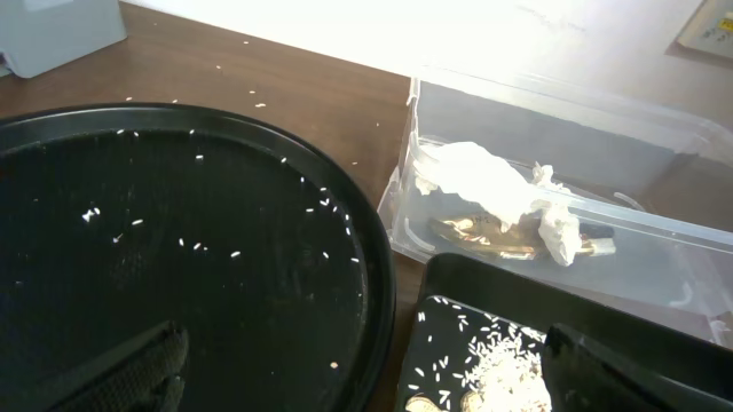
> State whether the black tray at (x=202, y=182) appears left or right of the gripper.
Left.
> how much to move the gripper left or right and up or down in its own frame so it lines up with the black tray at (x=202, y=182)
14.2 centimetres left, 4.5 centimetres down.
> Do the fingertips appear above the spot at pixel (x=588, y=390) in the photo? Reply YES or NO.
YES.
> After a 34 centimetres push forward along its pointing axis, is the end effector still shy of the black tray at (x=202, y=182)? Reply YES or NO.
NO.
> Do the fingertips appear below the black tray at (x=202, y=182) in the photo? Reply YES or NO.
YES.
